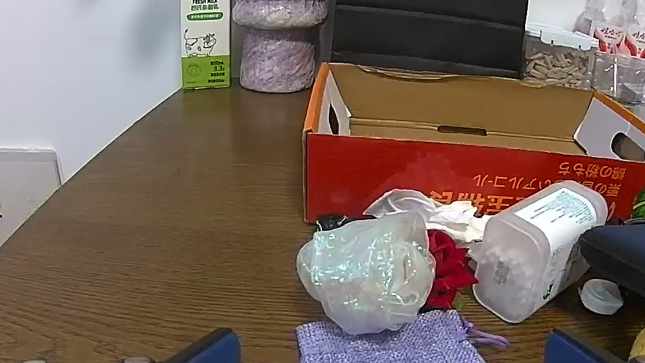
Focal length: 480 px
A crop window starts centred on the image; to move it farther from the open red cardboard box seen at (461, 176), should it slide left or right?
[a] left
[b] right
[a] left
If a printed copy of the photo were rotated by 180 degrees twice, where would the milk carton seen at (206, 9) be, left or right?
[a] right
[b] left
[b] left
